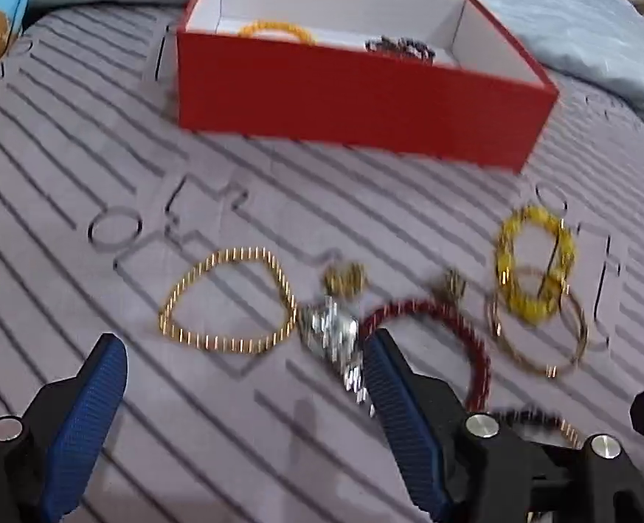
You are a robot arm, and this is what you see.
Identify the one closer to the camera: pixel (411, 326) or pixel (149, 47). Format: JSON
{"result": "pixel (411, 326)"}

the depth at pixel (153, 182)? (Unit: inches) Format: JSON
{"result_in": 8.6}

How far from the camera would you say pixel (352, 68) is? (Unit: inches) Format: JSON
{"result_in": 8.7}

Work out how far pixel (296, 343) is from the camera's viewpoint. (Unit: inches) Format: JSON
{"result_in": 7.2}

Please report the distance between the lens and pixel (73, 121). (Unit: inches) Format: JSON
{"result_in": 9.3}

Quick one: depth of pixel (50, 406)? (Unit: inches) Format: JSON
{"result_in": 3.0}

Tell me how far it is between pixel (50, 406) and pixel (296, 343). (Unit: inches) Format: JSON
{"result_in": 4.5}

